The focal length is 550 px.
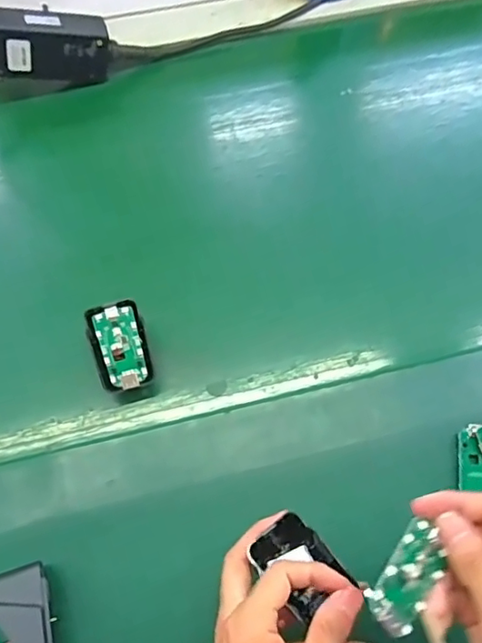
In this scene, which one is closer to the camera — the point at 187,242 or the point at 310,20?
the point at 310,20

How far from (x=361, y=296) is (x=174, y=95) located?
0.33 m

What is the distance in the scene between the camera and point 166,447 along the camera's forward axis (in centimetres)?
40.7

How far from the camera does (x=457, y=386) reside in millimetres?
437

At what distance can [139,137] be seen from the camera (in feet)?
2.27

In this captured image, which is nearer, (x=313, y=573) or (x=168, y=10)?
(x=313, y=573)

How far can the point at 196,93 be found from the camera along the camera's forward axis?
681 millimetres

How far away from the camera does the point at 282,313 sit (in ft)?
2.46

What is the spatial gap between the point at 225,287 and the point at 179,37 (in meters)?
0.29

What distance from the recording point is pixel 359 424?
16.70 inches

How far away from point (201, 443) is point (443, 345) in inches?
16.17

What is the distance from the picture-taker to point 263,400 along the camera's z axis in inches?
17.25

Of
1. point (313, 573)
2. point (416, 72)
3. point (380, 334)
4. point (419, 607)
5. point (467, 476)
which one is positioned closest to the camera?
point (419, 607)

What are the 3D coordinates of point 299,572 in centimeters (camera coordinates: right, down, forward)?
(3.4, 14.7, 30.2)

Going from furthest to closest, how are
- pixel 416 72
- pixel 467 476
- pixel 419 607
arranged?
pixel 416 72, pixel 467 476, pixel 419 607

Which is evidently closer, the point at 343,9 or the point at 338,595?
the point at 338,595

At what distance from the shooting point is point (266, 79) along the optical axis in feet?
2.24

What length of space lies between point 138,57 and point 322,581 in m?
0.53

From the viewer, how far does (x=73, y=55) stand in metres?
0.56

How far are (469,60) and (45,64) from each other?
427 mm

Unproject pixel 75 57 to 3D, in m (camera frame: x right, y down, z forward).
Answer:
(-0.157, -0.249, 0.559)

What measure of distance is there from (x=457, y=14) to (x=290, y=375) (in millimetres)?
549

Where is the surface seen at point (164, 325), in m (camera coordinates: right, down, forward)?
(-0.104, 0.008, 0.747)
